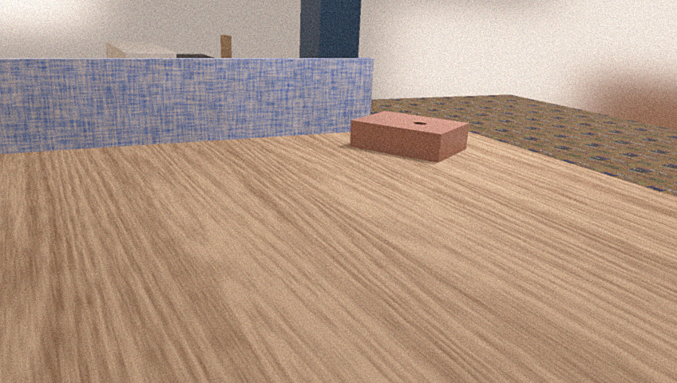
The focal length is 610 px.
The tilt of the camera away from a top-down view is 73 degrees.
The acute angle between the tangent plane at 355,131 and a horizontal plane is 90 degrees.
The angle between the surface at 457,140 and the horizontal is 90 degrees.
